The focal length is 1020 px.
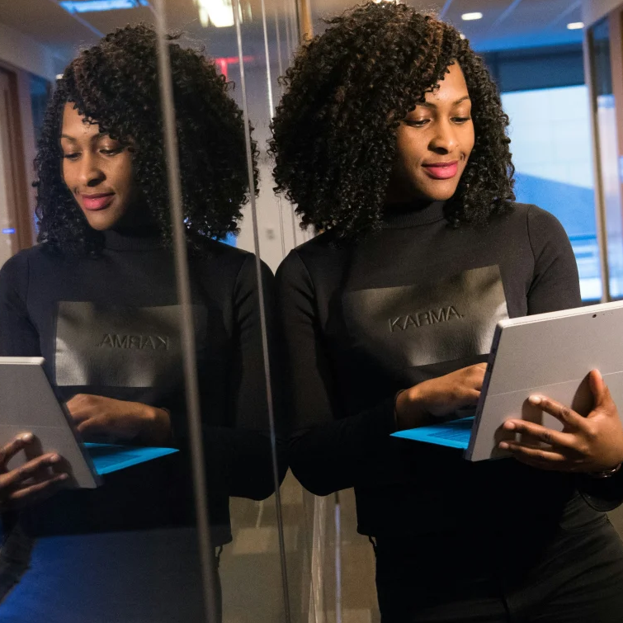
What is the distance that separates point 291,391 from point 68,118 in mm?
850

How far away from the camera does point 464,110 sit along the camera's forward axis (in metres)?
1.32

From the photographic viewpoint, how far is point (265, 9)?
5.67 feet

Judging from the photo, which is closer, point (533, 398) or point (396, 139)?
point (533, 398)

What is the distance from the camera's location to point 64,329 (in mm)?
374

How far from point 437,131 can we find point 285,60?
143 cm

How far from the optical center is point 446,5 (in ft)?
30.2

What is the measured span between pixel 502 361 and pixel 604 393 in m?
0.18

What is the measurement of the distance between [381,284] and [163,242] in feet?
2.41

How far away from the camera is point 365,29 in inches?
51.8

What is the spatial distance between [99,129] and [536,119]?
13.1 meters

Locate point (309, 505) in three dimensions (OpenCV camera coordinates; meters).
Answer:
(-0.01, 0.47, 2.45)

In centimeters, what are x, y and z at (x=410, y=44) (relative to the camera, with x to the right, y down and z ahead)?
(12, -33, 129)

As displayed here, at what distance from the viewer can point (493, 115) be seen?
4.58ft

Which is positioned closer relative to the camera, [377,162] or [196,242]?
[196,242]

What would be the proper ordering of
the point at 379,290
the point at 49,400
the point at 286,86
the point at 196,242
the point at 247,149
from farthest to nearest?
the point at 286,86, the point at 379,290, the point at 247,149, the point at 196,242, the point at 49,400

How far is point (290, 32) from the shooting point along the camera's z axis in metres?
3.25

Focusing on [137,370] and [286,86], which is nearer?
[137,370]

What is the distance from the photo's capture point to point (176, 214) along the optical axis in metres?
0.55

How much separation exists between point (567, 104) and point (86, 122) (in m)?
13.1

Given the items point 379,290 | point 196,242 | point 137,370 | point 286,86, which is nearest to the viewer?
point 137,370

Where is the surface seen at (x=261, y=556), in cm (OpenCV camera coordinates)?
(-4, 20, 83)

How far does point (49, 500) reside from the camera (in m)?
0.34
